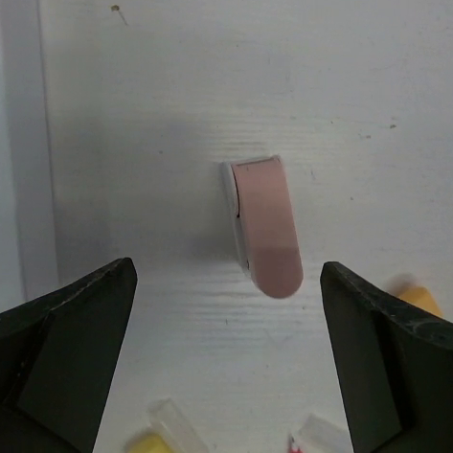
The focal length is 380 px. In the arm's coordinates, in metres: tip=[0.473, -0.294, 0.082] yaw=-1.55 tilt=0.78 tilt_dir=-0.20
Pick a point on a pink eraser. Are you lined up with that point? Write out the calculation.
Pink eraser: pixel (266, 232)
Where the gripper would land if lowered vertically: (210, 245)
Gap right in the image: about 0.021 m
Gap up in the image: about 0.012 m
Image right, in the arm's axes = (cos(yaw), sin(yaw)) = (cos(-1.55), sin(-1.55)) = (0.021, -1.000)
Image up, in the arm's axes = (-sin(yaw), cos(yaw)) = (1.000, 0.021)
Move = gap right * image right + gap up * image up = 0.021 * (0.021, -1.000) + 0.012 * (1.000, 0.021) = (0.012, -0.021) m
Target = tip + move = (0.473, -0.294) + (0.012, -0.021) = (0.485, -0.315) m
Distance to move = sqrt(0.012^2 + (-0.021)^2) = 0.024 m
Lined up (within 0.02 m)? 0.024 >= 0.02, so no
